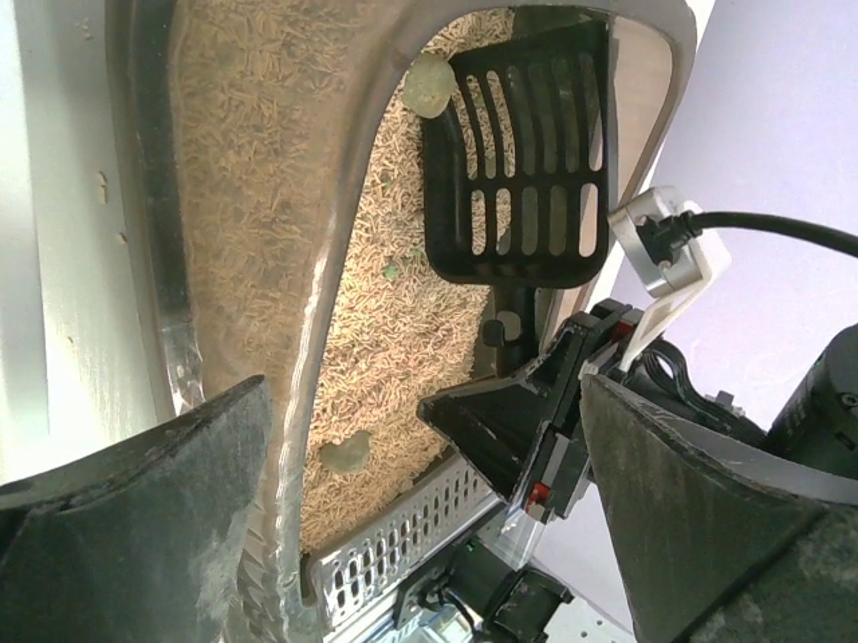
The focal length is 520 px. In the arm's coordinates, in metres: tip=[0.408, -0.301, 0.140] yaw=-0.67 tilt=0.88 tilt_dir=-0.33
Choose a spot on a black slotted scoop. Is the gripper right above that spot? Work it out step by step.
Black slotted scoop: at (504, 220)
Spot straight below the gripper: (208, 258)
Error right in the picture ≈ 0.132 m
Error up in the picture ≈ -0.013 m, after correcting for the viewing angle (in raw pixels, the point is above the landing spot)
Picture right, in the arm's axes = (cos(yaw), sin(yaw)) = (cos(-0.67), sin(-0.67)) = (0.784, -0.621)
Picture up, in the arm's axes = (-sin(yaw), cos(yaw)) = (0.621, 0.784)
Move = error right × picture right + error up × picture up = 0.132 × (0.784, -0.621) + (-0.013) × (0.621, 0.784) = (0.095, -0.092) m
Goal = tip + move = (0.408, -0.301) + (0.095, -0.092) = (0.503, -0.393) m
Length of the move = √(0.095² + (-0.092)²) = 0.132 m
Lined up (within 0.02 m)? 0.132 ≥ 0.02, so no
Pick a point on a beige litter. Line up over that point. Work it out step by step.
Beige litter: at (404, 328)
Spot straight below the gripper: (208, 258)
Error right in the picture ≈ 0.103 m
Error up in the picture ≈ -0.090 m
Picture right, in the arm's axes = (cos(yaw), sin(yaw)) = (cos(-0.67), sin(-0.67)) = (0.784, -0.621)
Picture up, in the arm's axes = (-sin(yaw), cos(yaw)) = (0.621, 0.784)
Move = error right × picture right + error up × picture up = 0.103 × (0.784, -0.621) + (-0.090) × (0.621, 0.784) = (0.025, -0.135) m
Goal = tip + move = (0.408, -0.301) + (0.025, -0.135) = (0.433, -0.436) m
Length of the move = √(0.025² + (-0.135)²) = 0.137 m
Lined up before moving (within 0.02 m)? 0.137 ≥ 0.02, so no
